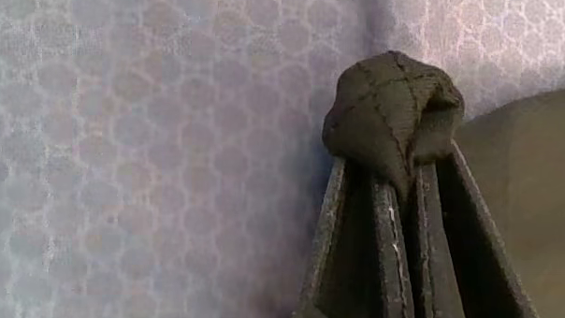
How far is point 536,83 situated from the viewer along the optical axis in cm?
15.5

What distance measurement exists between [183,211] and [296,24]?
1.84 inches

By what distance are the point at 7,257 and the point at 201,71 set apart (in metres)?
0.052

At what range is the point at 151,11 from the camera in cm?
12.4

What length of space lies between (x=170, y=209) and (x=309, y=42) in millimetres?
46

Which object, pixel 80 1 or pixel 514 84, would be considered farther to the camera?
pixel 514 84

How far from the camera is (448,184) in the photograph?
10.4cm

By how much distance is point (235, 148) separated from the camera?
13.3 centimetres

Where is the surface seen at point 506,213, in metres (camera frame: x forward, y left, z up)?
(0.153, -0.058, -0.014)

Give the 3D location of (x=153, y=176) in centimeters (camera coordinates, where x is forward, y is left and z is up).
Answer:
(12.9, 2.6, -0.4)

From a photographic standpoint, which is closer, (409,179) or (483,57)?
(409,179)

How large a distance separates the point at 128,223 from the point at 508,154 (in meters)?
0.093

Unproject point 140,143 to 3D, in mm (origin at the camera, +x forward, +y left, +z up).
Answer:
(127, 28, 3)

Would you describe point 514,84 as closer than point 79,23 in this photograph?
No

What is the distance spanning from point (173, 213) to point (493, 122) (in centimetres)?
8.1

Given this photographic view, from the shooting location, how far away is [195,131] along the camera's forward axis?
13.0 centimetres

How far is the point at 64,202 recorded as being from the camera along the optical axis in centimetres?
12.5

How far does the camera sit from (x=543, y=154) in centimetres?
15.3

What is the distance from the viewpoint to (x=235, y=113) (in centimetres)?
13.2

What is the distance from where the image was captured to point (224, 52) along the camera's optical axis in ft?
0.424
